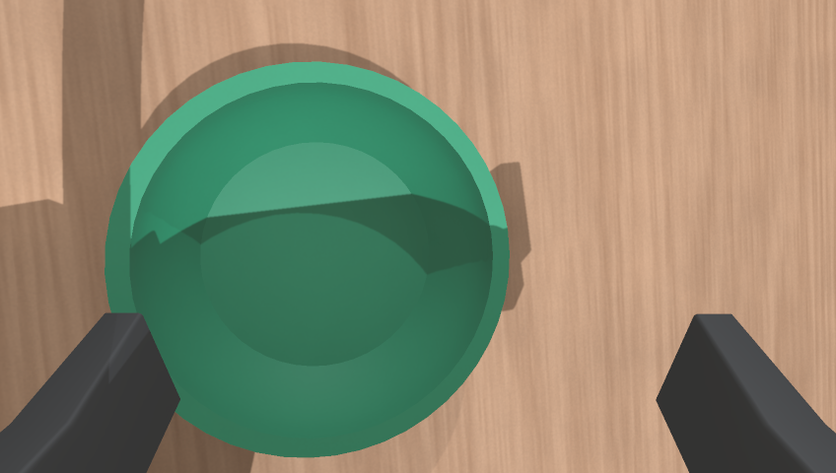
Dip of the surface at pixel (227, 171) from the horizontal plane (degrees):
54
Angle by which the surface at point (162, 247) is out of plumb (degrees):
28
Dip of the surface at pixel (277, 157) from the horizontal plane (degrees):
0
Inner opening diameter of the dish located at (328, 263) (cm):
8.1
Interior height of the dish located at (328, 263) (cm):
2.1
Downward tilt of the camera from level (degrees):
75
